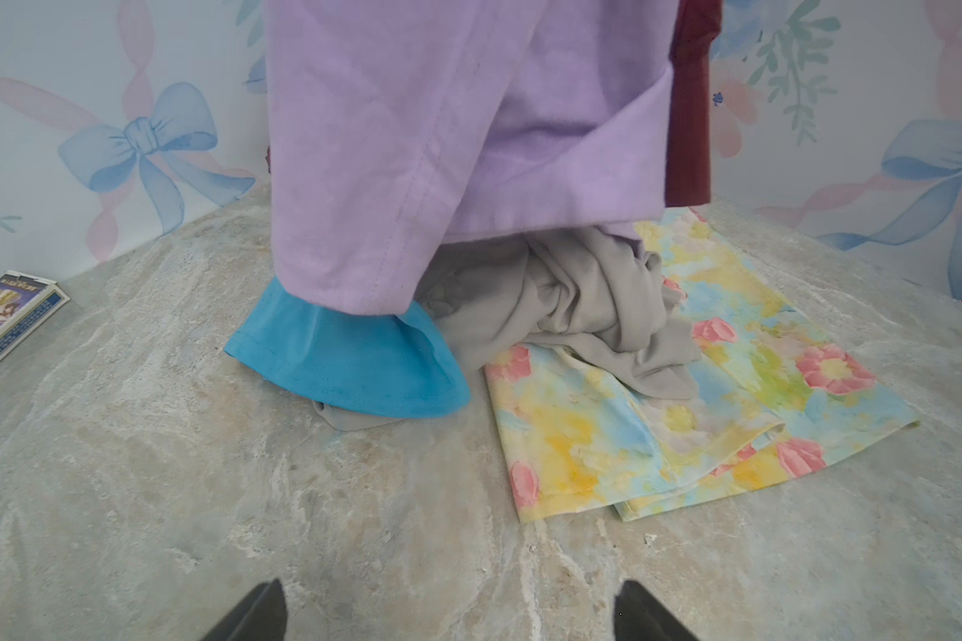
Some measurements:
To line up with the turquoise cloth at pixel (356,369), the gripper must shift left.
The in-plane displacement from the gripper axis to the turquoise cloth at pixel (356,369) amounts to 6.4 cm left and 4.3 cm down.
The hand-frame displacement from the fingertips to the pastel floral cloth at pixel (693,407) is 18.6 cm right, 7.1 cm down and 19.5 cm forward.
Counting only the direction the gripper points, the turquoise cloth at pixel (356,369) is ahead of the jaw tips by 20.3 cm.
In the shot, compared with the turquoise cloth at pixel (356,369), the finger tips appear lower.
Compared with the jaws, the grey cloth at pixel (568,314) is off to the right.
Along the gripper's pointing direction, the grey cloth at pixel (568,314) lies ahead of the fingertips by 22.6 cm.
